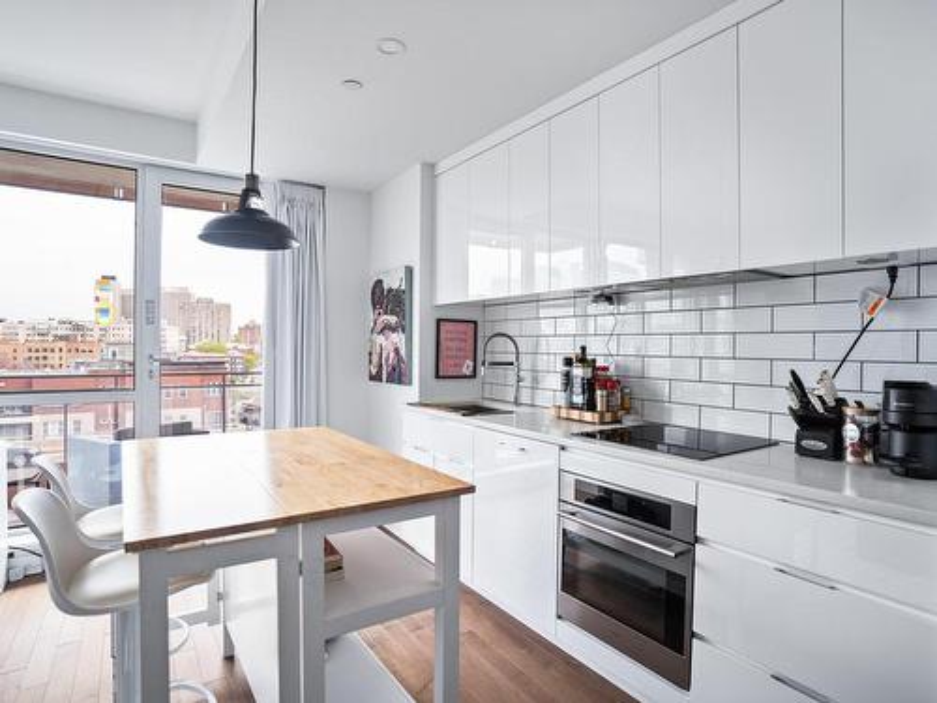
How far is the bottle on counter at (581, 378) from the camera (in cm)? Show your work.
Opposite edges: (583, 345), (583, 409)
Real span ~ 32.6 cm
Span in the image = 409 - 345 = 64 px
Focal length ~ 540 px
Distance from the camera = focal length * real span / span in the image = 540 * 32.6 / 64 = 275.1 cm
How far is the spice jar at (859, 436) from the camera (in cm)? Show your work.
Opposite edges: (861, 401), (856, 463)
Real span ~ 19.4 cm
Span in the image = sqrt((861 - 856)**2 + (463 - 401)**2) = 62 px
Distance from the camera = focal length * real span / span in the image = 540 * 19.4 / 62 = 169.0 cm
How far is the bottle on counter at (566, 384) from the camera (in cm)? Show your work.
Opposite edges: (567, 355), (566, 406)
Real span ~ 26.6 cm
Span in the image = sqrt((567 - 566)**2 + (406 - 355)**2) = 51 px
Distance from the camera = focal length * real span / span in the image = 540 * 26.6 / 51 = 281.6 cm
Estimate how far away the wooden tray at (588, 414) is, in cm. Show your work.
Opposite edges: (553, 412), (623, 419)
Real span ~ 34.3 cm
Span in the image = sqrt((623 - 553)**2 + (419 - 412)**2) = 70 px
Distance from the camera = focal length * real span / span in the image = 540 * 34.3 / 70 = 264.6 cm
